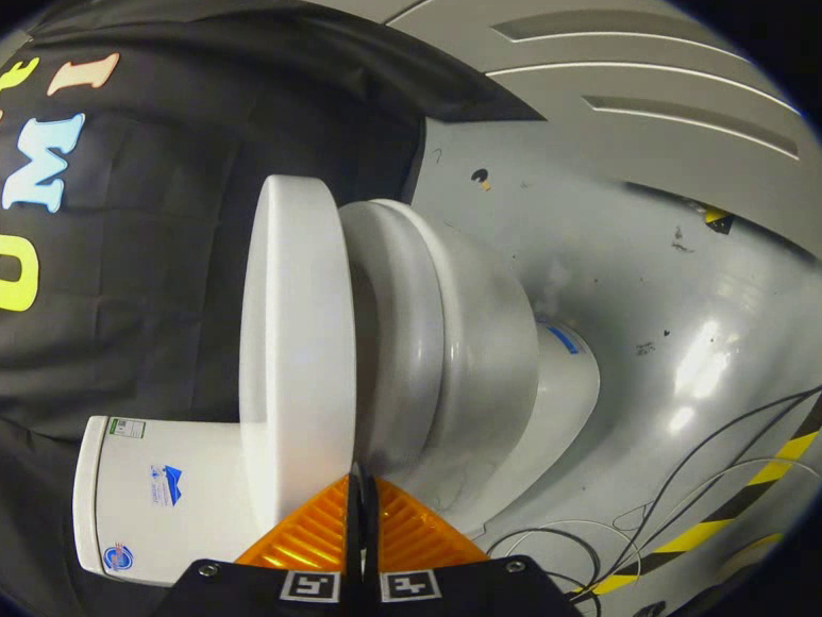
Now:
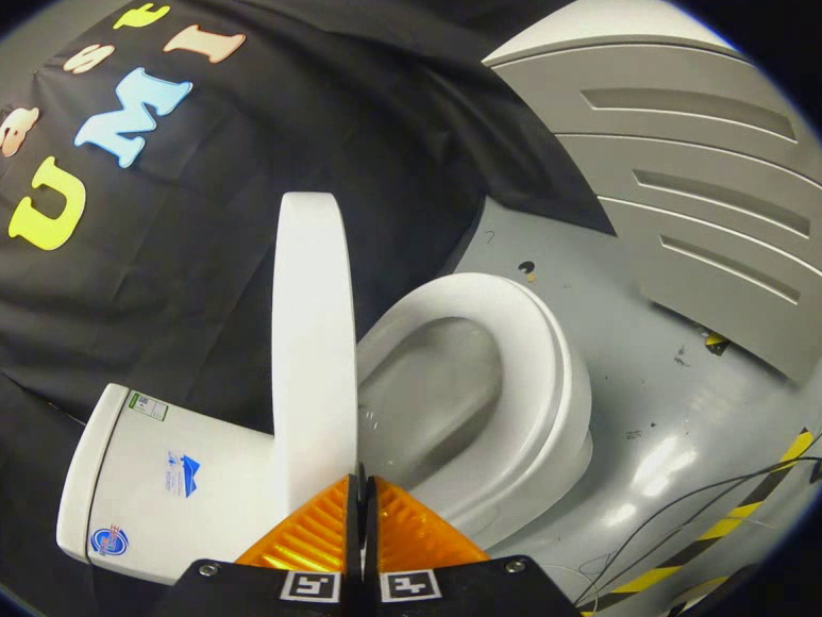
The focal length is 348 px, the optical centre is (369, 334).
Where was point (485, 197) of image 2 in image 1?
[424, 118]
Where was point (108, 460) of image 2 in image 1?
[100, 485]
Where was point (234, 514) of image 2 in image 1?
[225, 513]
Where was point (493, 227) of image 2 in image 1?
[439, 145]
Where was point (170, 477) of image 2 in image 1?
[156, 489]
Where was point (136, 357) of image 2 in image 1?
[136, 378]
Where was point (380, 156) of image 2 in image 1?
[291, 112]
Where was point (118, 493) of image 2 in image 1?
[115, 513]
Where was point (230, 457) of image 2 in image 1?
[213, 459]
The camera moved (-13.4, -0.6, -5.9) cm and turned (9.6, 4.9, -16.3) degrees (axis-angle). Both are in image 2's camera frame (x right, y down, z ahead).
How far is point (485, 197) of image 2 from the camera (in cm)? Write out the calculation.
Same point in image 1: (424, 118)
Lens distortion: too large to triangulate
Depth ≈ 113.9 cm
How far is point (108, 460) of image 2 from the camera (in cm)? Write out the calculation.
Same point in image 1: (100, 485)
Lens distortion: too large to triangulate
Depth ≈ 32.5 cm
